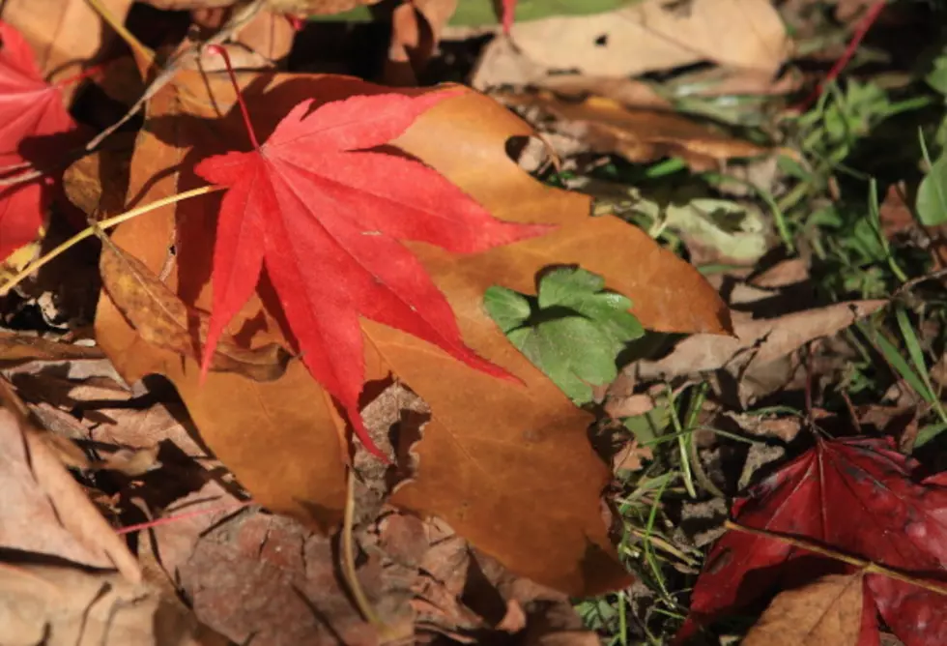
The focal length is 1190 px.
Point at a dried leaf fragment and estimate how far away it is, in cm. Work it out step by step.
Location: (179, 319)
Endpoints: (100, 269), (273, 379)
Size in the image = √((273 − 100)² + (379 − 269)²) = 205 px
Actual size ≈ 3.9 cm
Distance from the camera = focal length × actual size ÷ size in the image = 1190 × 3.9 ÷ 205 = 22.6 cm
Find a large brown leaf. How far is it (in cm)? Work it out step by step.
Location: (473, 413)
Endpoints: (135, 161), (604, 466)
Size in the image = √((604 − 135)² + (466 − 161)²) = 559 px
Actual size ≈ 11.2 cm
Distance from the camera = focal length × actual size ÷ size in the image = 1190 × 11.2 ÷ 559 = 23.8 cm
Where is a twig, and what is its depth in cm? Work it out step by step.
Location: (351, 561)
Endpoints: (349, 468), (380, 634)
Size in the image = √((380 − 349)² + (634 − 468)²) = 169 px
Actual size ≈ 3.3 cm
Distance from the camera = focal length × actual size ÷ size in the image = 1190 × 3.3 ÷ 169 = 23.2 cm
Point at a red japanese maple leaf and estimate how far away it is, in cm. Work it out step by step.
Location: (344, 237)
Endpoints: (248, 124), (489, 373)
Size in the image = √((489 − 248)² + (373 − 124)²) = 347 px
Actual size ≈ 6.8 cm
Distance from the camera = focal length × actual size ÷ size in the image = 1190 × 6.8 ÷ 347 = 23.3 cm
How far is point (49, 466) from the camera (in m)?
0.226
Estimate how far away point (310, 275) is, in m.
0.231
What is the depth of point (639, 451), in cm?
26.4
